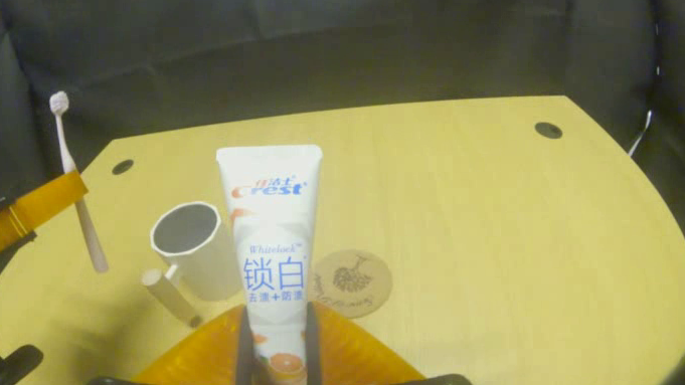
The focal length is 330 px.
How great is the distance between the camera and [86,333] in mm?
278

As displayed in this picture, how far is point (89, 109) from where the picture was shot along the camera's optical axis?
2.208 feet

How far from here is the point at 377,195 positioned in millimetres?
452

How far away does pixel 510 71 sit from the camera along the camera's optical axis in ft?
1.827

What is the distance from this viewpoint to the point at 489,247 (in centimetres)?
35.4

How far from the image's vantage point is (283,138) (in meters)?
0.606

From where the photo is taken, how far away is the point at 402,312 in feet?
1.013

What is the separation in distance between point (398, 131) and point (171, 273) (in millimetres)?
458

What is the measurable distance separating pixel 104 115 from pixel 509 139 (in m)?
0.977

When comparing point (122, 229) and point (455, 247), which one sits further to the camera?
point (122, 229)

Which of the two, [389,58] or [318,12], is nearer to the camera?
[318,12]

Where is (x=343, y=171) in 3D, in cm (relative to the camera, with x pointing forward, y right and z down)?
(50.5, 0.2, -3.7)

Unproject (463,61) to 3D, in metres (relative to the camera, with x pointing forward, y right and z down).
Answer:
(0.558, 0.250, -0.279)

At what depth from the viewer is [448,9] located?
480 mm

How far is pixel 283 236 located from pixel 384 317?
23.7 centimetres

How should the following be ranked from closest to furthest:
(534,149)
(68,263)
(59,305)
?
(59,305) → (68,263) → (534,149)

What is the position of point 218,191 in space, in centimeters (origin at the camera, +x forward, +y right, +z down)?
(49.5, -19.9, 0.0)

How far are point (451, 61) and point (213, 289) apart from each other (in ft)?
1.944

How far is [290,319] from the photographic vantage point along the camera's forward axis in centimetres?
12.3

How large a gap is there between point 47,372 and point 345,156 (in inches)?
23.34

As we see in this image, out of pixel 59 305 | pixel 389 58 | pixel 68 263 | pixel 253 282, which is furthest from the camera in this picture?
pixel 389 58

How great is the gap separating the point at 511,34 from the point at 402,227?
47.4 cm

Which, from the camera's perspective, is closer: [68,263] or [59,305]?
[59,305]
